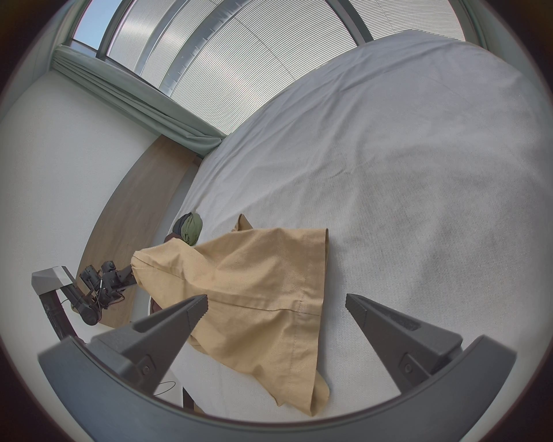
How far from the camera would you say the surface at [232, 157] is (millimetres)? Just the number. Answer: 625
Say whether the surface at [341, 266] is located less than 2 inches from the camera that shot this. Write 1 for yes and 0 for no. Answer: 0
